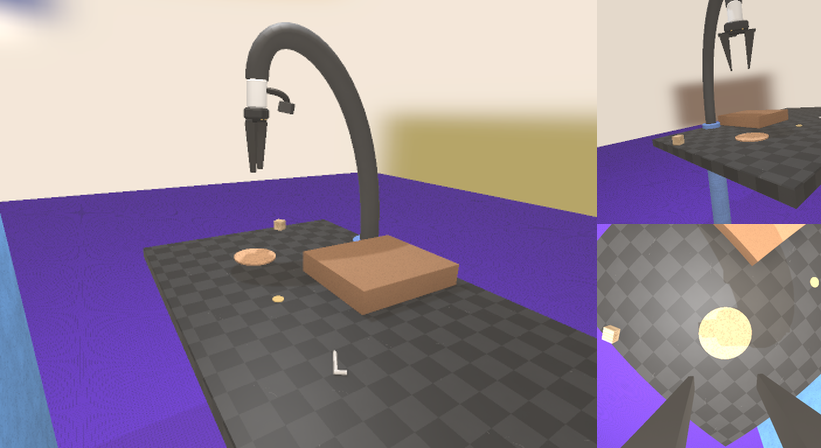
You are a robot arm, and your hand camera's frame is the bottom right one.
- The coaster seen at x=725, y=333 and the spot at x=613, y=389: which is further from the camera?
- The spot at x=613, y=389
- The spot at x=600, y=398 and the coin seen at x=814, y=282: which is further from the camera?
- The spot at x=600, y=398
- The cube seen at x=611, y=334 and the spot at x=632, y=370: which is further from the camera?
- The spot at x=632, y=370
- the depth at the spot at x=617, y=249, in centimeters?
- 31.9 cm
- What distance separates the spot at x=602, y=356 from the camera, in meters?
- 1.097 m
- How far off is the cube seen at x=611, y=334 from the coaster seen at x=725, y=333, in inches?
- 9.1 in
